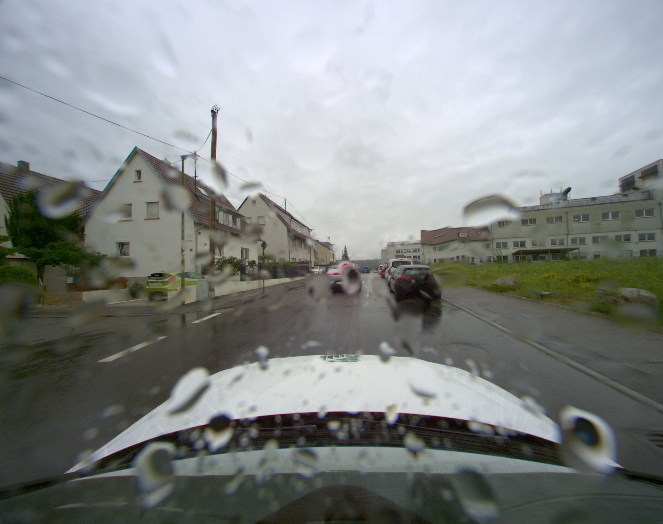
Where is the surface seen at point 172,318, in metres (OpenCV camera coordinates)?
(-6.69, 2.34, 10.14)

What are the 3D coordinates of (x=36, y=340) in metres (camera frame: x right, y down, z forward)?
(-7.19, 1.89, 5.96)

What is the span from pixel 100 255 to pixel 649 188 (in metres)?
89.7

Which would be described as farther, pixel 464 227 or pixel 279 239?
pixel 464 227

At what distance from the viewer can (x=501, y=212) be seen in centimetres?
6019

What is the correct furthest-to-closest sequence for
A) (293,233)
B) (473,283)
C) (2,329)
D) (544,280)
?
(293,233) > (473,283) > (544,280) > (2,329)

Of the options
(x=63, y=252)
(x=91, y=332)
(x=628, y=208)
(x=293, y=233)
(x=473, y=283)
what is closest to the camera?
(x=91, y=332)

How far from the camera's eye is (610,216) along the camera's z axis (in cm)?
5137

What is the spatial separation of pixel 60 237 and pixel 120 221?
11.9 ft

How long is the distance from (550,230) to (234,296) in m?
67.4

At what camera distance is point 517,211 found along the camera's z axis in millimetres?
58173

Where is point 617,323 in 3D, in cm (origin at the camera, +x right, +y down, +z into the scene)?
(579, 129, 511)

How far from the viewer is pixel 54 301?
42.8ft

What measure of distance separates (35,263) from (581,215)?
3229 inches

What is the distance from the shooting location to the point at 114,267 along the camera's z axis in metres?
17.5

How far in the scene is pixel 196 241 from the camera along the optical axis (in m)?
17.0

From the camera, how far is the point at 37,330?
708 centimetres

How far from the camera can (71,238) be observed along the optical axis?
1800 cm

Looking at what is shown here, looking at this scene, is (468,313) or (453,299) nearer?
(468,313)

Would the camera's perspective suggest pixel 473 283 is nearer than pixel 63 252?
Yes

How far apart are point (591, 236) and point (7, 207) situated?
82.9 metres

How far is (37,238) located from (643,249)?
8698 cm

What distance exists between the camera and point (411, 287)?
376 inches
